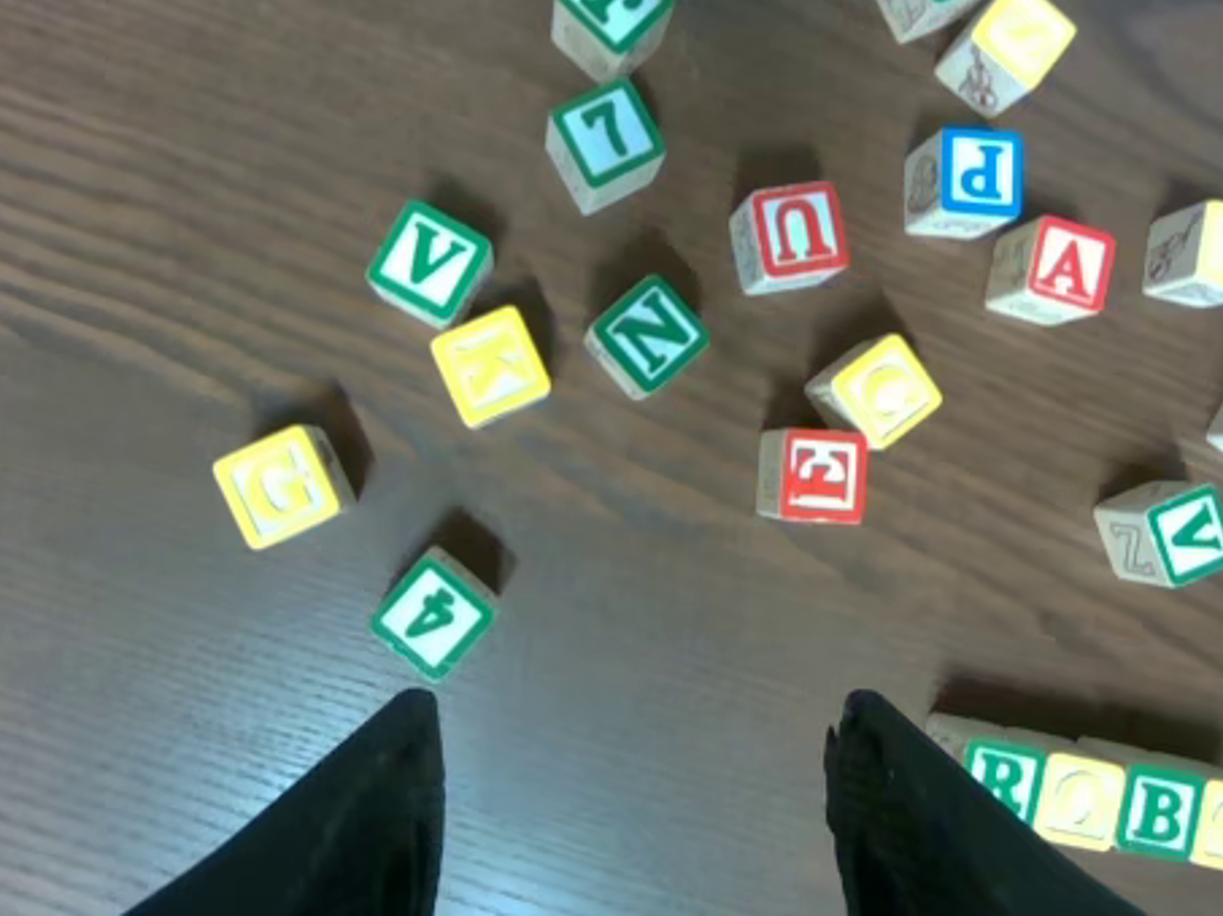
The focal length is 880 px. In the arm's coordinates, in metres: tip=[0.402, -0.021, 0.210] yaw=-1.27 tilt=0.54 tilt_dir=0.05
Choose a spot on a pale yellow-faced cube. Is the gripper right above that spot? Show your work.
Pale yellow-faced cube: pixel (873, 390)
Spot straight below the gripper: (533, 564)
Gap right in the picture ≈ 0.110 m
Gap up in the picture ≈ 0.061 m
Picture right, in the arm's axes = (cos(yaw), sin(yaw)) = (cos(-1.27), sin(-1.27)) = (0.296, -0.955)
Picture up, in the arm's axes = (-sin(yaw), cos(yaw)) = (0.955, 0.296)
Move = gap right × picture right + gap up × picture up = 0.110 × (0.296, -0.955) + 0.061 × (0.955, 0.296) = (0.091, -0.087) m
New position = tip + move = (0.402, -0.021) + (0.091, -0.087) = (0.493, -0.108) m
Length of the move = √(0.091² + (-0.087)²) = 0.126 m
Lined up (within 0.02 m)? 0.126 ≥ 0.02, so no
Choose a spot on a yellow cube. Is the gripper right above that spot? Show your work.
Yellow cube: pixel (490, 358)
Spot straight below the gripper: (533, 564)
Gap right in the picture ≈ -0.017 m
Gap up in the picture ≈ 0.068 m
Picture right, in the arm's axes = (cos(yaw), sin(yaw)) = (cos(-1.27), sin(-1.27)) = (0.296, -0.955)
Picture up, in the arm's axes = (-sin(yaw), cos(yaw)) = (0.955, 0.296)
Move = gap right × picture right + gap up × picture up = -0.017 × (0.296, -0.955) + 0.068 × (0.955, 0.296) = (0.060, 0.036) m
New position = tip + move = (0.402, -0.021) + (0.060, 0.036) = (0.462, 0.015) m
Length of the move = √(0.060² + 0.036²) = 0.070 m
Lined up (within 0.02 m)? 0.070 ≥ 0.02, so no
